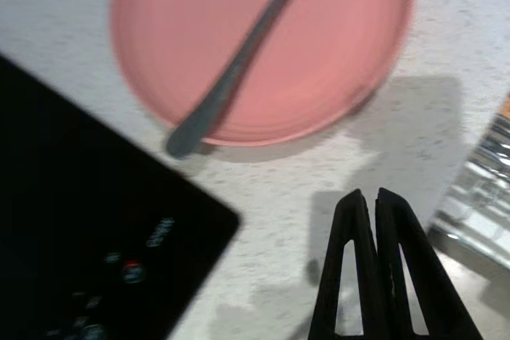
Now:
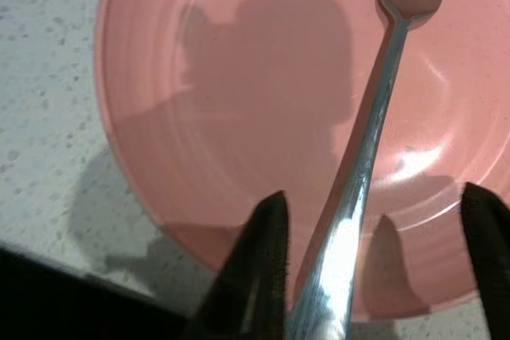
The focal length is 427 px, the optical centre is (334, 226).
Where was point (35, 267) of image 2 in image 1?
[63, 99]
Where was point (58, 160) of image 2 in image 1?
[93, 47]
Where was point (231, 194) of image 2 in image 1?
[170, 75]
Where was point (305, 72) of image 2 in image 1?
[230, 16]
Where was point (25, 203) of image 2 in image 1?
[70, 67]
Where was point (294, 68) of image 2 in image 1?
[225, 13]
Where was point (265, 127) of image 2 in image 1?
[200, 43]
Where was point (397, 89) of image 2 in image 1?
[280, 32]
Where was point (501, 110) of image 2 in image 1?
[338, 53]
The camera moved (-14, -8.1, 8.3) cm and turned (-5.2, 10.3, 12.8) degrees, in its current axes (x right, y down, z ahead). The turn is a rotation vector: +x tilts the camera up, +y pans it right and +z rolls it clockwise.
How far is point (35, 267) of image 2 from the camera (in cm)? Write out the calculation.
In image 1: (63, 99)
Lens distortion: small
With the camera's turn undone = (63, 99) rotated by (5.2, -10.3, -12.8) degrees = (-102, 118)
Parallax in y = 118 − 267 = -149 px
Pixels from centre = 118 − 226 = -108 px
Depth = (focal length × move down − pixels from centre × move ahead) ÷ parallax = (427 × (-8.1) − (-108) × 8.3) ÷ (-149) = (-3458.7 − (-896.4)) ÷ (-149) = -2562.3 ÷ (-149) = 17.2 cm
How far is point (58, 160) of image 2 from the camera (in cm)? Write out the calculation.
In image 1: (93, 47)
Lens distortion: small
With the camera's turn undone = (93, 47) rotated by (5.2, -10.3, -12.8) degrees = (-82, 49)
Parallax in x = -82 − 58 = -140 px
Pixels from centre = -82 − 334 = -416 px
Depth = (focal length × move right − pixels from centre × move ahead) ÷ parallax = (427 × (-14) − (-416) × 8.3) ÷ (-140) = (-5978 − (-3452.8)) ÷ (-140) = -2525.2 ÷ (-140) = 18.0 cm
